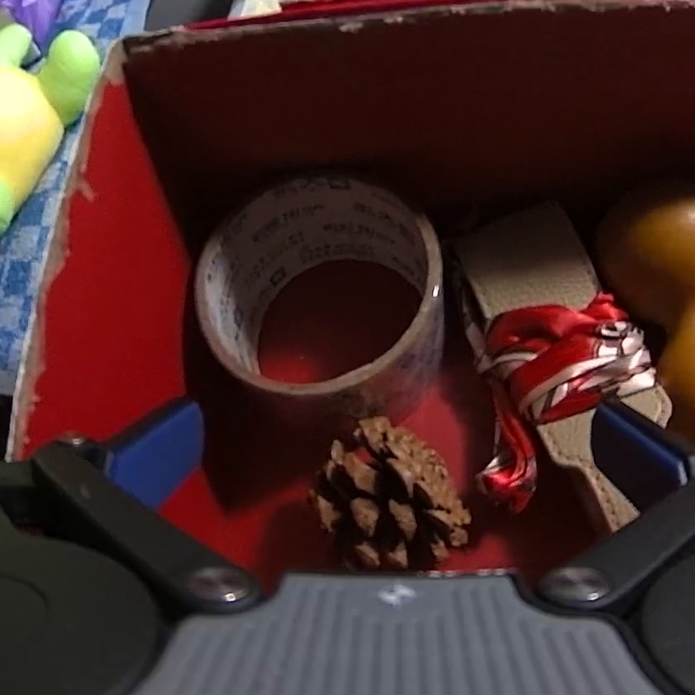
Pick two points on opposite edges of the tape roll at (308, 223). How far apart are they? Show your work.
Physical size ≈ 8.0 cm
Edge pixels: (195, 299), (442, 299)
Apparent size = 442 − 195 = 247 px
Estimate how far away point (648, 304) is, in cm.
20.5
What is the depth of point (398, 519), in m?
0.16
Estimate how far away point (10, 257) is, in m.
0.30
